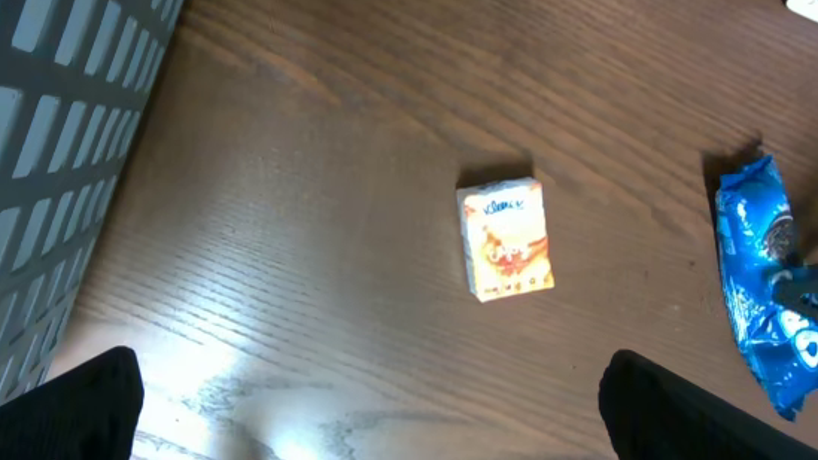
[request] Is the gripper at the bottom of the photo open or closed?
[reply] It is open.
[request] Confirm or deny: the small orange box at (505, 238) is wider than 10 cm. Write 1 for yes and 0 for no.
[reply] 0
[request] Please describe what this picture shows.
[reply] The picture shows a brown wooden surface viewed from above, with a small orange and white Kleenex pack near the centre, a shiny blue package on the right, part of a grey slotted basket on the left, and dark gripper fingers at the bottom.
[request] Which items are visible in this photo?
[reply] A Kleenex pack, a shiny blue package, part of a grey slotted basket, a small part of a white object, a wooden surface and two dark gripper fingers are visible.
